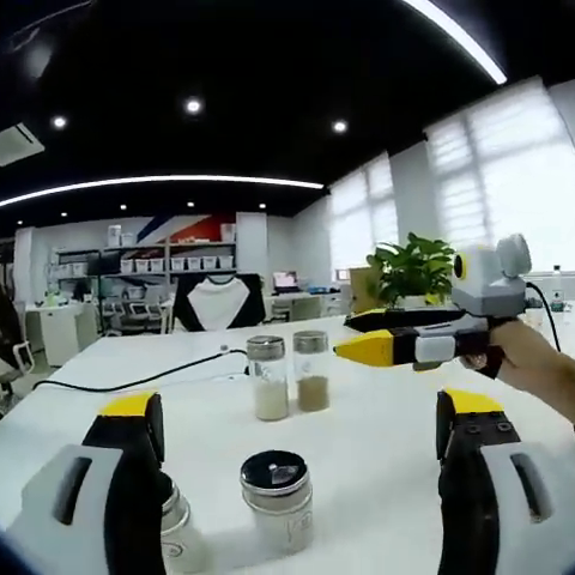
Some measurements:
Input: Suppose the left side of the image were blacked out. Would the potted plant be hidden?
Output: No
Input: Adding atmospheric haze in post, where far objects fade toward gray, which of the seasoning bottle located at (310, 344) or the potted plant would fade more toward gray?
Output: The potted plant
Input: If the photo were mistakenly rotated 180 degrees and then flipped top-to-bottom, which side of centre would the potted plant be on, right or left?
Output: Left
Input: Would `dist(the seasoning bottle located at (310, 344)) < dist(the potted plant)` evaluate to true, with dist measured from the camera?
Output: Yes
